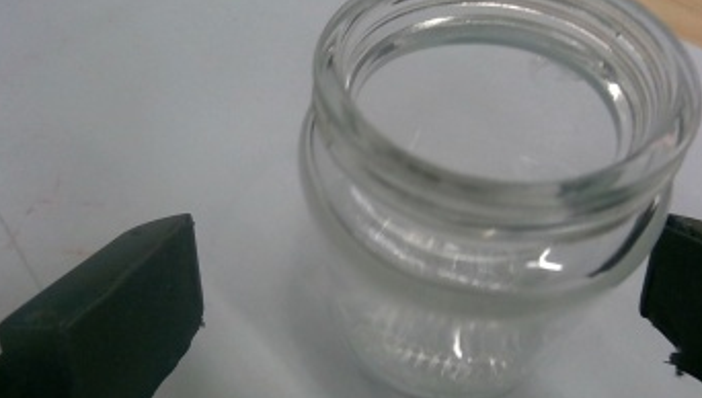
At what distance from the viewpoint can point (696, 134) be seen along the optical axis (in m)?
0.185

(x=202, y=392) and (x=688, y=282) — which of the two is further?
(x=202, y=392)

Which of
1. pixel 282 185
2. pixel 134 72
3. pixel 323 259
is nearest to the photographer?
pixel 323 259

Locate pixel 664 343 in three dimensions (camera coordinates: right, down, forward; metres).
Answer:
(0.102, 0.047, 0.138)

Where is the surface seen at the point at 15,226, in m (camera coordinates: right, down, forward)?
(-0.134, 0.011, 0.186)

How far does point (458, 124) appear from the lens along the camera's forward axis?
20.4 cm

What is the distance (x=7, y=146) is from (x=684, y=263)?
25.8 centimetres

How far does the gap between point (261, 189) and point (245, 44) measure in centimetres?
10.1

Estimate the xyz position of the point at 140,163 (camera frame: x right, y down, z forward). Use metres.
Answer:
(-0.091, -0.016, 0.201)

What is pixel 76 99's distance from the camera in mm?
228

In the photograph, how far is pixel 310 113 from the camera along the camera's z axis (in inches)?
8.21

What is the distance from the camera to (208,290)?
0.163m

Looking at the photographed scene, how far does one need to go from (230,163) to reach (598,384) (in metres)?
0.161

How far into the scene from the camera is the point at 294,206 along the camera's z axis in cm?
18.1

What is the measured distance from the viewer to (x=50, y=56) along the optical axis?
0.819 ft

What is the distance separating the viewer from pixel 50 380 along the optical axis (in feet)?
0.187

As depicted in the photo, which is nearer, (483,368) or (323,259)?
(483,368)

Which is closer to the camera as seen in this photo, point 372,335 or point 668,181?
point 372,335

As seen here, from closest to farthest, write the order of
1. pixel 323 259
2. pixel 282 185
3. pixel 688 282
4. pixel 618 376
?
pixel 688 282 < pixel 618 376 < pixel 323 259 < pixel 282 185

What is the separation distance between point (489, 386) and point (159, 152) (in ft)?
0.541

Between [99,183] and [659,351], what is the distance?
8.71 inches

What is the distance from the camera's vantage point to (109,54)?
9.75 inches

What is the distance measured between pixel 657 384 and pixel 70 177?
0.235 metres
